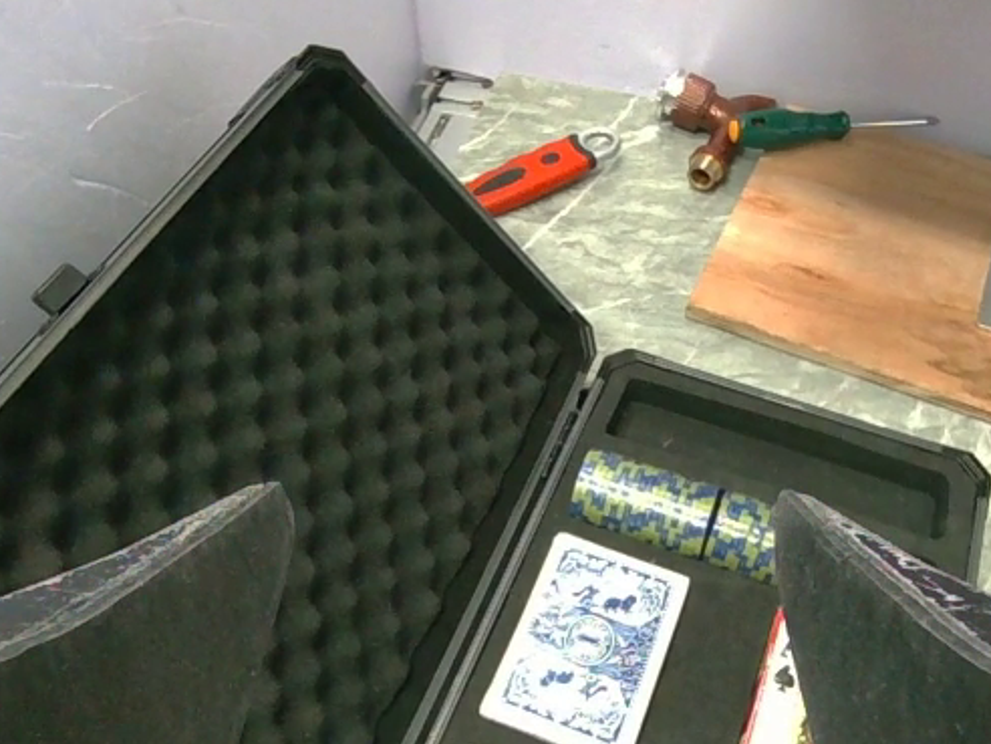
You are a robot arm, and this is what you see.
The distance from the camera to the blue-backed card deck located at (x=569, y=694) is 0.371m.
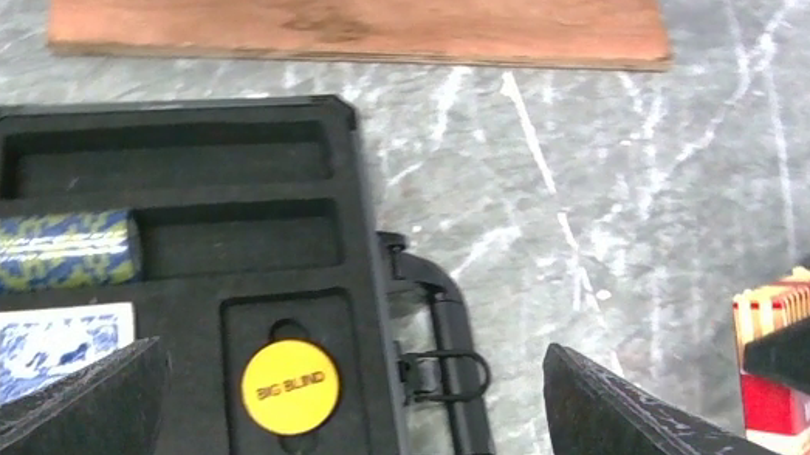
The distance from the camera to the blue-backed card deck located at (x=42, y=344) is 0.309m.
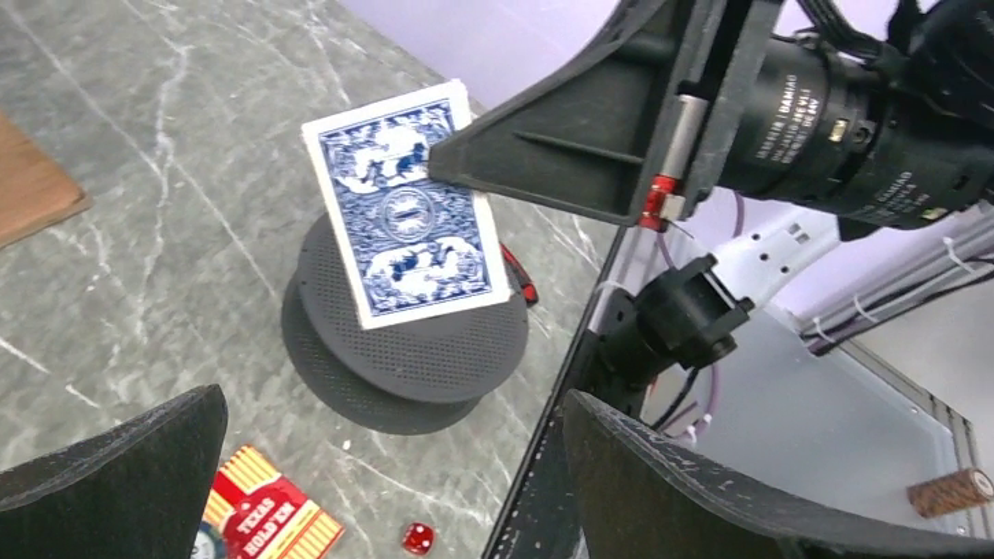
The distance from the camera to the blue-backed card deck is 0.245m.
